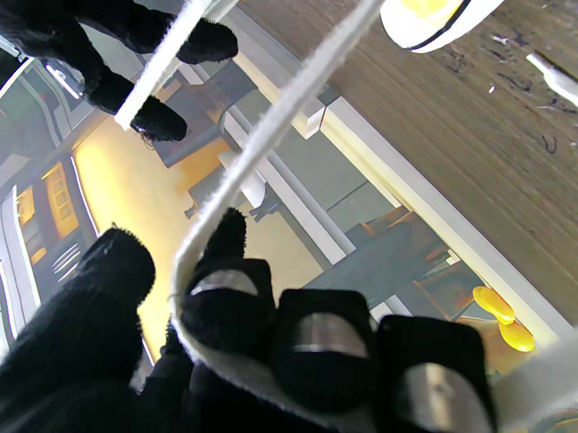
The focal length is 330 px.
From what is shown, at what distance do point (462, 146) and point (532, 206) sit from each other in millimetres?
85

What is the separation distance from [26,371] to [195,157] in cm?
62.7

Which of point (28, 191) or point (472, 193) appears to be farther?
point (28, 191)

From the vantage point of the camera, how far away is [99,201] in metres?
0.665

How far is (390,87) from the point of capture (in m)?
0.422

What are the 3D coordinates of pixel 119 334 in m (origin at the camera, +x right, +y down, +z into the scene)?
(-0.034, 0.024, 0.062)

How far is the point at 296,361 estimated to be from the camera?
5.9 cm

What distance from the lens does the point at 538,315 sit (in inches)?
15.43

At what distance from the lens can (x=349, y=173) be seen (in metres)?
0.547

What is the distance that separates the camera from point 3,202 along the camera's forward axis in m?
0.725

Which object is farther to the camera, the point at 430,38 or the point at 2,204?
the point at 2,204

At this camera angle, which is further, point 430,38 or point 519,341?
point 519,341

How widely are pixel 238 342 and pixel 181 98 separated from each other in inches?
28.06

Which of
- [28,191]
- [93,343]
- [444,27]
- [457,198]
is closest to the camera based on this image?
[93,343]

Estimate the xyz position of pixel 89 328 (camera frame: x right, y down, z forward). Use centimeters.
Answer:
(-3.9, 2.2, 5.9)

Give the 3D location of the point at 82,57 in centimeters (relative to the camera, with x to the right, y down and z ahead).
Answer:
(-10.1, -7.8, 15.2)

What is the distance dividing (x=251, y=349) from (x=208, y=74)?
28.20 inches

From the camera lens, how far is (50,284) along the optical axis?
0.640m

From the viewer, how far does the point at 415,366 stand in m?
0.064

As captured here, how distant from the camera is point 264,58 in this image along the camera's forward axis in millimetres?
654

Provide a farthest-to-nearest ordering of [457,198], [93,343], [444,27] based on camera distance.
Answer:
[457,198] > [444,27] > [93,343]

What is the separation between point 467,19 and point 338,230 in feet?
1.187

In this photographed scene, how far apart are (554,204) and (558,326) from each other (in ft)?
0.609
